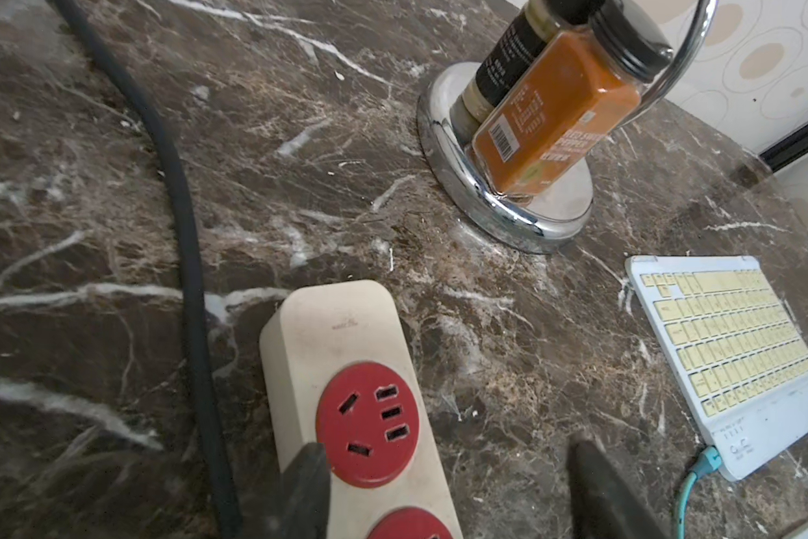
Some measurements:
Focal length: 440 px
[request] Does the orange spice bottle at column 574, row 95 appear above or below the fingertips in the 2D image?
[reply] Above.
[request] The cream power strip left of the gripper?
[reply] Yes.
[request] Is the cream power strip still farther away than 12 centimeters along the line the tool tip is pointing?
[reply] No.
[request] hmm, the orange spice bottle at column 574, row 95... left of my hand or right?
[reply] Right.
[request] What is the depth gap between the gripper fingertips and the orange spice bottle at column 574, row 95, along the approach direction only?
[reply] 14.9 centimeters.
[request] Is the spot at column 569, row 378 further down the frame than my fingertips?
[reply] No.
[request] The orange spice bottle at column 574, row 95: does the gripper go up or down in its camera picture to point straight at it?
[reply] Up.
